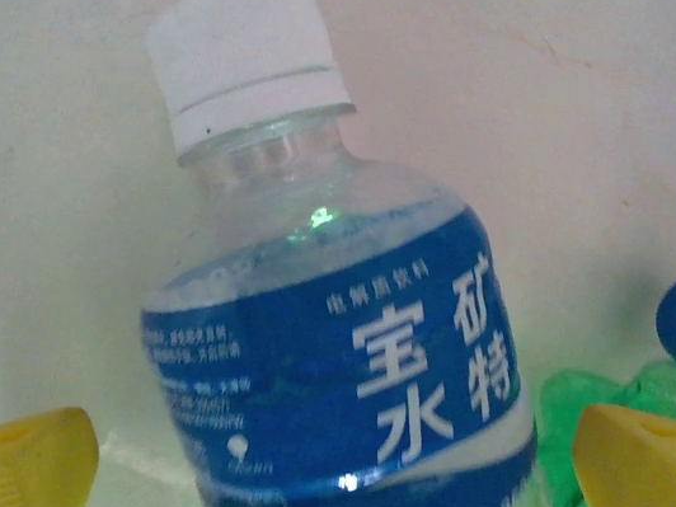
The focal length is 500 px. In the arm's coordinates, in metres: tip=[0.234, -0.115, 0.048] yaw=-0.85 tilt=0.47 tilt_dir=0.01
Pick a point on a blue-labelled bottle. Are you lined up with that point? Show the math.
Blue-labelled bottle: pixel (333, 357)
Where the gripper would land: (333, 431)
Error right in the image: about -0.008 m
Error up in the image: about 0.023 m
Image right, in the arm's axes = (cos(yaw), sin(yaw)) = (cos(-0.85), sin(-0.85)) = (0.660, -0.751)
Image up, in the arm's axes = (-sin(yaw), cos(yaw)) = (0.751, 0.660)
Move = error right * image right + error up * image up = -0.008 * (0.660, -0.751) + 0.023 * (0.751, 0.660) = (0.012, 0.021) m
Goal = tip + move = (0.234, -0.115) + (0.012, 0.021) = (0.246, -0.094) m
Distance to move = sqrt(0.012^2 + 0.021^2) = 0.024 m
Lined up (within 0.02 m)? 0.024 >= 0.02, so no
